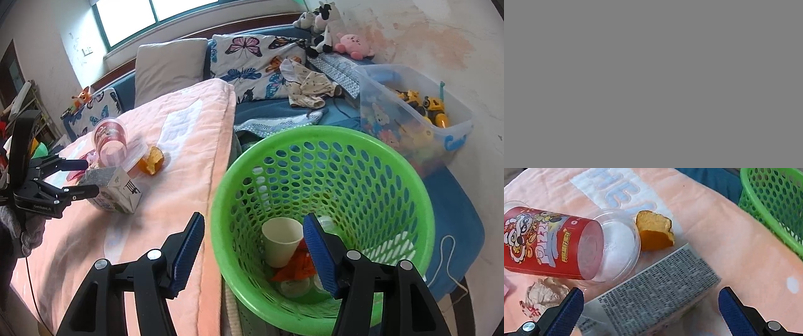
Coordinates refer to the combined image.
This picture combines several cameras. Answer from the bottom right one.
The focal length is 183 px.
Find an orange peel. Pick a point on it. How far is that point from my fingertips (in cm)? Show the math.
Where the fingertips would meet: at (649, 286), depth ≈ 13.1 cm
Orange peel: at (653, 230), depth ≈ 19.8 cm
Ahead = object depth - fingertip depth = 19.8 - 13.1 = 6.7 cm
Right of the fingertips ≈ 0.5 cm
Down from the fingertips ≈ -4.4 cm
Distance = sqrt(ahead^2 + right^2 + down^2) = sqrt(6.7^2 + 0.5^2 + (-4.4)^2) = 8.0 cm
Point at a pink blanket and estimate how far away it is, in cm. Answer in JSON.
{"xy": [754, 251], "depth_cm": 20.0}
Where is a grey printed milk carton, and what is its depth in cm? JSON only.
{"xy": [650, 299], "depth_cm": 12.0}
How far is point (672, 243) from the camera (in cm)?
20.2
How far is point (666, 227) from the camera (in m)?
0.208
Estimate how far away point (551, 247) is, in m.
0.134
